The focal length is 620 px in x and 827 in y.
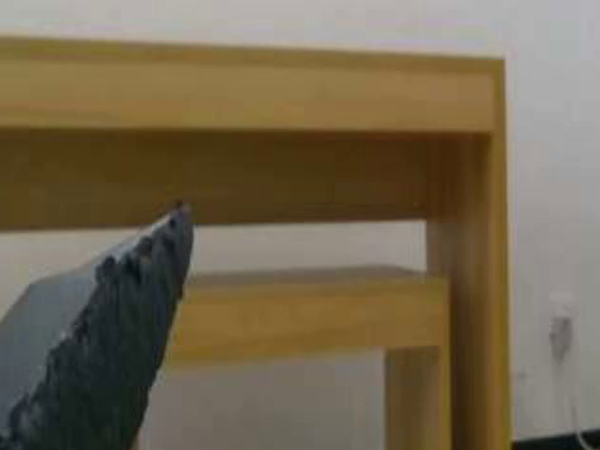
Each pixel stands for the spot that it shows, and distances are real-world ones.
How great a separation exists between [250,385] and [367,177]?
54.4cm

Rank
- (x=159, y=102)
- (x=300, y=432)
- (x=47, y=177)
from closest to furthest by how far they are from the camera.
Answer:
1. (x=159, y=102)
2. (x=47, y=177)
3. (x=300, y=432)

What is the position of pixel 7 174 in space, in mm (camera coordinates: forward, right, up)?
(1300, -567, 74)

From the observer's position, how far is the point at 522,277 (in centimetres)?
173.8

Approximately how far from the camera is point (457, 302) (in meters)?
1.223

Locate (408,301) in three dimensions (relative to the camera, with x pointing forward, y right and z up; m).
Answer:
(1.092, 0.197, -0.105)

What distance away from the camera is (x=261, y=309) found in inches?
41.69

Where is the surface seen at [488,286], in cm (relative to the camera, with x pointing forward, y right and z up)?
(108.2, 34.5, -8.5)

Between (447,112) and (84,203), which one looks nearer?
(447,112)

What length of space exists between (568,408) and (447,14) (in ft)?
3.160

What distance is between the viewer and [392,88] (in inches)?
41.78

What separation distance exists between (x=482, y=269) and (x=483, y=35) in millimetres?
821

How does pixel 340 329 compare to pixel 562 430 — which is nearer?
pixel 340 329

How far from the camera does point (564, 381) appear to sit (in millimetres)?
1762

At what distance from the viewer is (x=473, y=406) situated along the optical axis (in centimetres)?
113.6

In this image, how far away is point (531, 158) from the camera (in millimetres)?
1755

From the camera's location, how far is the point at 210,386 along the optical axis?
1619 millimetres

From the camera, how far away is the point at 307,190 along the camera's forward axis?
1.374 m

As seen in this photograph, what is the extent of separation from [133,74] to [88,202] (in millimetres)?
378

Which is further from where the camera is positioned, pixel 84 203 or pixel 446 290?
pixel 84 203

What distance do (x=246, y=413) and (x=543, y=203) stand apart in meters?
0.972

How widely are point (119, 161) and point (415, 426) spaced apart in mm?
731

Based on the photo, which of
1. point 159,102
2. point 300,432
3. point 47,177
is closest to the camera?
point 159,102
